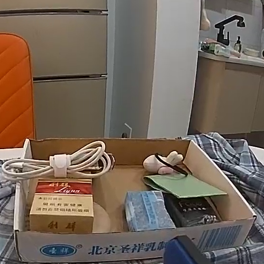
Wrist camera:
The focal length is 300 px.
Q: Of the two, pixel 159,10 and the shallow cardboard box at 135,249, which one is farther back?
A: Between pixel 159,10 and the shallow cardboard box at 135,249, the one lying at greater depth is pixel 159,10.
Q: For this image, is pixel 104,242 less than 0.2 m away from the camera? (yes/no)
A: no
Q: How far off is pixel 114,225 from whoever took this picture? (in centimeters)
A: Pixel 114,225 sits 30.8 cm from the camera.
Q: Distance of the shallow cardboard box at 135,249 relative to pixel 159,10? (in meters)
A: Straight-line distance, pixel 159,10 to the shallow cardboard box at 135,249: 1.160 m.
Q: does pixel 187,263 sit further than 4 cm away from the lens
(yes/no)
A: yes
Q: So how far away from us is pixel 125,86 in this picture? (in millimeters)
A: Pixel 125,86 sits 1592 mm from the camera.
